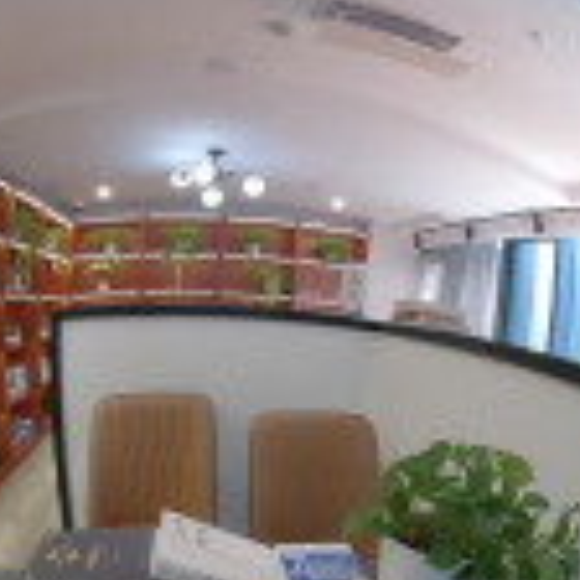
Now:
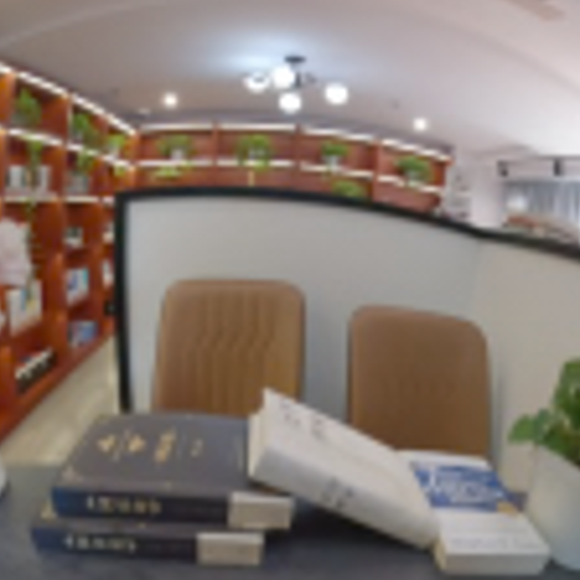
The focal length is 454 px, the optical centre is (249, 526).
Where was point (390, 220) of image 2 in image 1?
[290, 325]
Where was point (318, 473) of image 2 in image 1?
[197, 572]
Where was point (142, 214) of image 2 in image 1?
[74, 333]
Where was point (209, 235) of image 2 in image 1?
[132, 352]
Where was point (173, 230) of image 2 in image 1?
[101, 348]
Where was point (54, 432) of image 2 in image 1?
[1, 529]
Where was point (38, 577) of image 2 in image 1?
out of view
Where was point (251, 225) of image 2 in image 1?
[167, 341]
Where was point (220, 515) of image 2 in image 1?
out of view
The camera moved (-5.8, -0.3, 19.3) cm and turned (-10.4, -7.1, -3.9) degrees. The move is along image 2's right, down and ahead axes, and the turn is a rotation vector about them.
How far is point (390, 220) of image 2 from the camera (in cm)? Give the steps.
Same point in image 1: (290, 325)
Lens distortion: too large to triangulate
Estimated depth ≈ 107.7 cm
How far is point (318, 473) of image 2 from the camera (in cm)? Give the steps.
Same point in image 1: (197, 572)
Lens distortion: small
Corrected for the turn = (197, 572) rotated by (10.4, 7.1, 3.9) degrees = (253, 488)
Parallax in x = 253 - 318 = -65 px
Pixels from centre = 253 - 249 = 4 px
Depth = (focal length × move right - pixels from centre × move ahead) / parallax = (454 × (-5.8) - 4 × 19.3) / (-65) = (-2633.2 - 77.2) / (-65) = -2710.4 / (-65) = 41.7 cm
